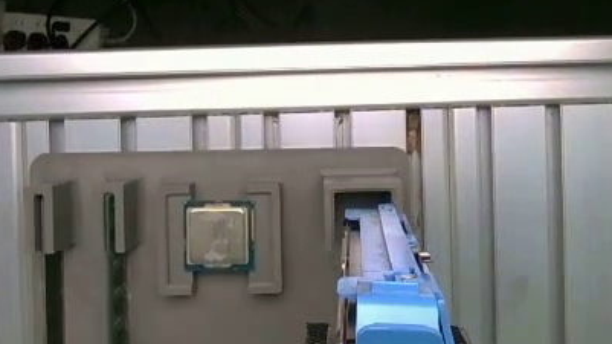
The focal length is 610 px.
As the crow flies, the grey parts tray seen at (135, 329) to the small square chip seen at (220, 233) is 0.074 m.
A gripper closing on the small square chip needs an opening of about 0.035 m.
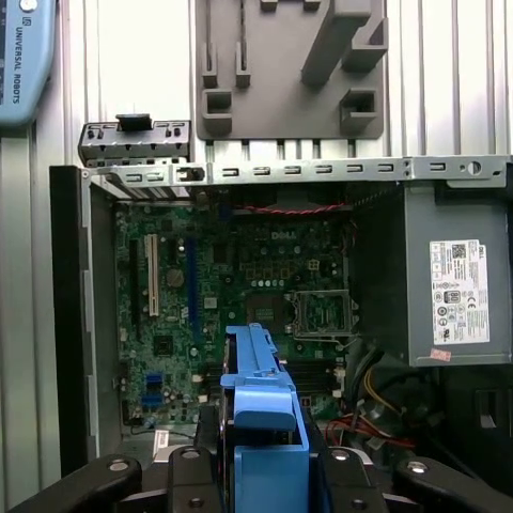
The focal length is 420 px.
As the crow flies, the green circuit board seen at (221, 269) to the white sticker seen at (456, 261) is 0.226 m.
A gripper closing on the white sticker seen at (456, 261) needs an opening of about 0.042 m.
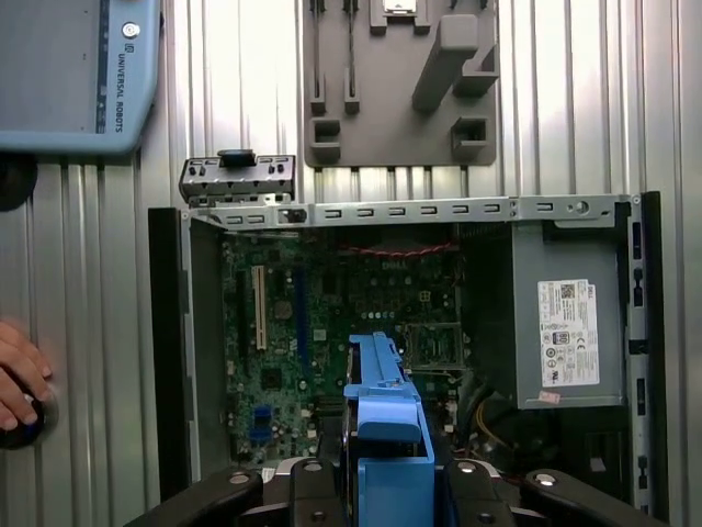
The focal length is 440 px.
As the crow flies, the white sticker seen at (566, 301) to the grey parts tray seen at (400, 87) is 0.284 m.
